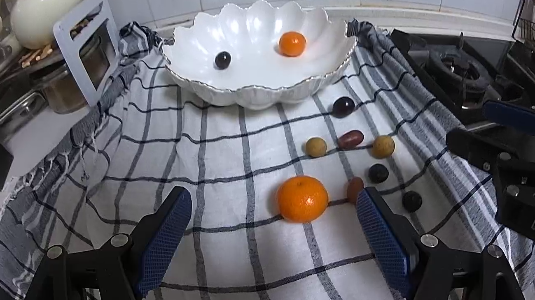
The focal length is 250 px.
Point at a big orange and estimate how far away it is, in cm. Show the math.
Position in the image: (301, 198)
Edge pixels: (278, 211), (325, 187)
Size in pixels = √((325 − 278)² + (211 − 187)²) = 53 px
Physical size ≈ 4.6 cm
Distance = focal length × physical size ÷ size in pixels = 250 × 4.6 ÷ 53 = 21.7 cm
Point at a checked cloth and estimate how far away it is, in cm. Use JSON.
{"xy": [215, 213], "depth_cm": 23.5}
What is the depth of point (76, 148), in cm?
29.0
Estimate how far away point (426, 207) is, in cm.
22.4
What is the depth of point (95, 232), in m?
0.21
